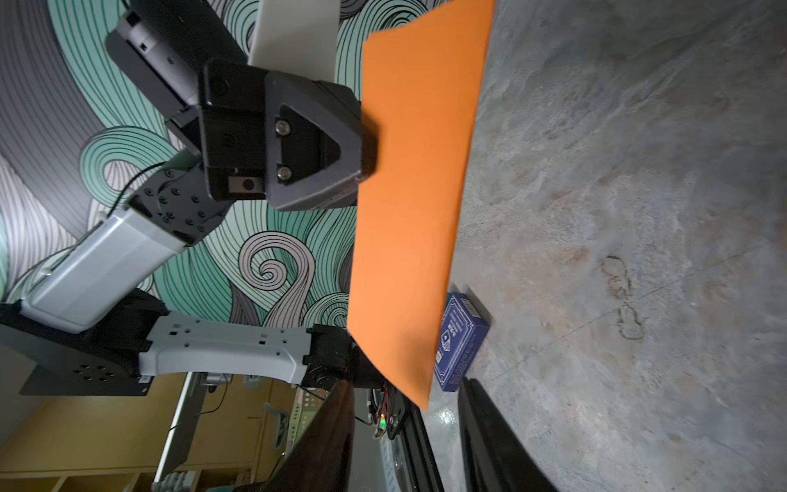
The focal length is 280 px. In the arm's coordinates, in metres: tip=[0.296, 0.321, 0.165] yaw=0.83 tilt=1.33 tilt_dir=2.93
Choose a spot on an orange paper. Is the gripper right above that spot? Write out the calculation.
Orange paper: at (424, 58)
Where the gripper would land: (661, 408)
Error right in the picture ≈ 0.056 m (as if seen from straight overhead; perspective puts the point's pixel left of the landing spot)
Error up in the picture ≈ 0.087 m
Picture right, in the arm's axes = (cos(yaw), sin(yaw)) = (cos(0.83), sin(0.83)) = (0.675, 0.738)
Picture up, in the arm's axes = (-sin(yaw), cos(yaw)) = (-0.738, 0.675)
Move = error right × picture right + error up × picture up = 0.056 × (0.675, 0.738) + 0.087 × (-0.738, 0.675) = (-0.026, 0.100) m
Target = tip + move = (0.296, 0.321) + (-0.026, 0.100) = (0.270, 0.421) m
Distance to move = √((-0.026)² + 0.100²) = 0.103 m
Lined up (within 0.02 m)? 0.103 ≥ 0.02, so no
